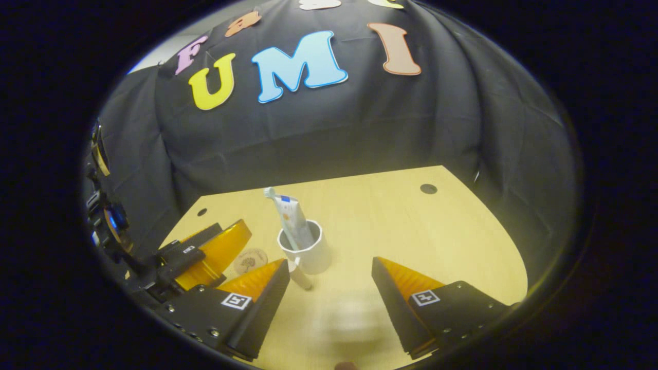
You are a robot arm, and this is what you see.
The 3D distance between the spot at (197, 158) and the spot at (367, 117) comes to 82.9 centimeters.
The estimated depth of the spot at (197, 158) from the camera is 64.2 centimeters.
Comparing the spot at (353, 239) with the spot at (301, 190), the object at greater depth is the spot at (301, 190).
Checking the spot at (367, 117) against the spot at (468, 194), the farther from the camera turns out to be the spot at (367, 117).
From the lens, the spot at (364, 87) is about 43.4 centimeters away.
The distance between the lens and the spot at (322, 197) is 49.5 centimeters.
Taking depth into account, the spot at (301, 190) and the spot at (468, 194) are 54.1 centimeters apart.
